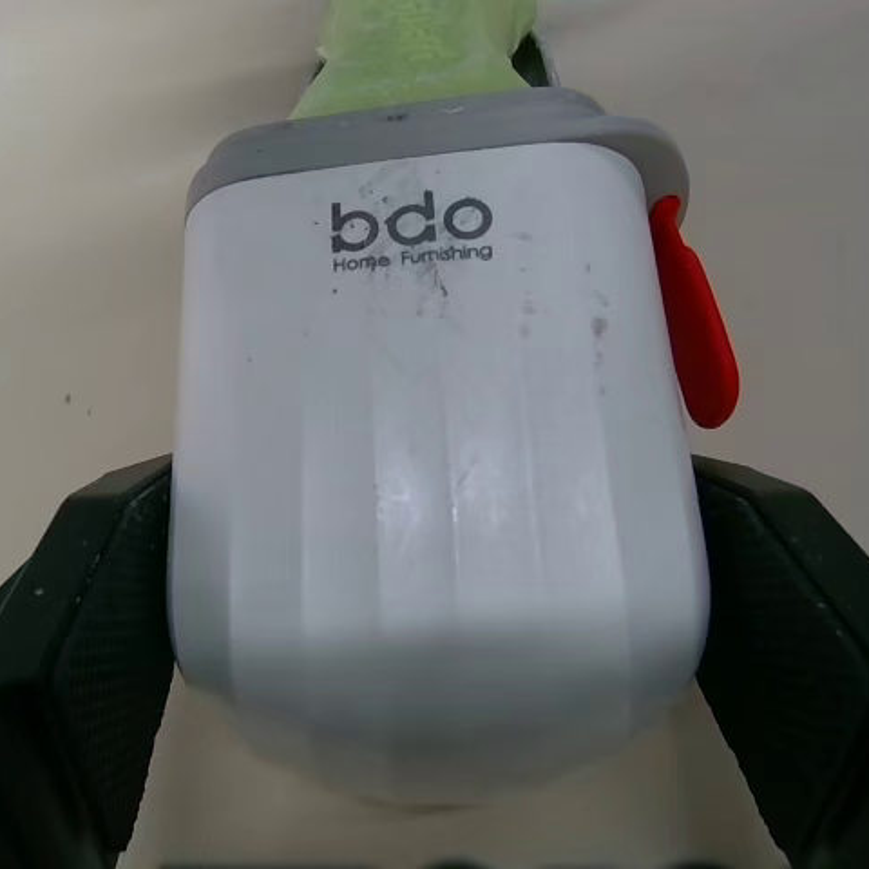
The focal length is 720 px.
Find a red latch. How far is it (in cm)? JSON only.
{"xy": [703, 348], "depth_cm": 9.6}
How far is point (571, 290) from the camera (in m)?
0.08
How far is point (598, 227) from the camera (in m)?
0.08
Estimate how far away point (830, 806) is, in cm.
6.3
